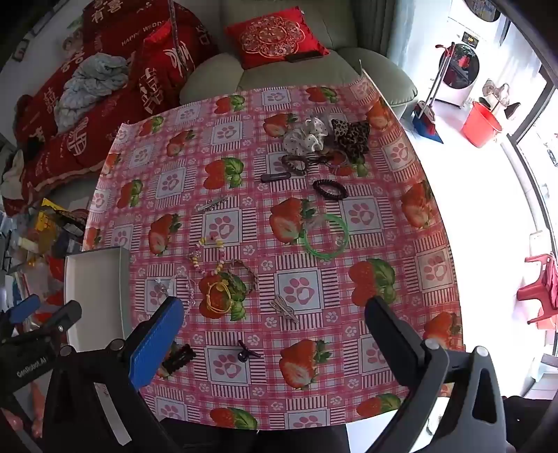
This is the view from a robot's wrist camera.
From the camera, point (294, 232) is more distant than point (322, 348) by 7 cm.
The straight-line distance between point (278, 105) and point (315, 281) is 44 cm.
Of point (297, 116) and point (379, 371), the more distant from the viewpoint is point (297, 116).
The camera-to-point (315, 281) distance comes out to 34 cm.
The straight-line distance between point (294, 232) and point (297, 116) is 30 cm.
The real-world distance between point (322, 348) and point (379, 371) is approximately 11 cm.
